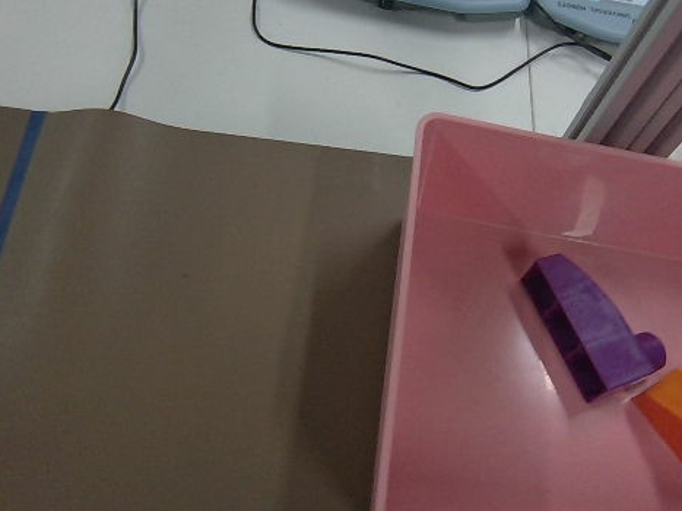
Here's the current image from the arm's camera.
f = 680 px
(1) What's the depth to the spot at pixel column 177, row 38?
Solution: approximately 0.677 m
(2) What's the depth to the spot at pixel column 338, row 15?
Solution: approximately 0.710 m
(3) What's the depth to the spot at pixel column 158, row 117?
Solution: approximately 0.635 m
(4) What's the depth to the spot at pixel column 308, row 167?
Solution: approximately 0.497 m
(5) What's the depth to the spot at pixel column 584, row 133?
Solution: approximately 0.430 m
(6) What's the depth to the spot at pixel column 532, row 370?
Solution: approximately 0.438 m
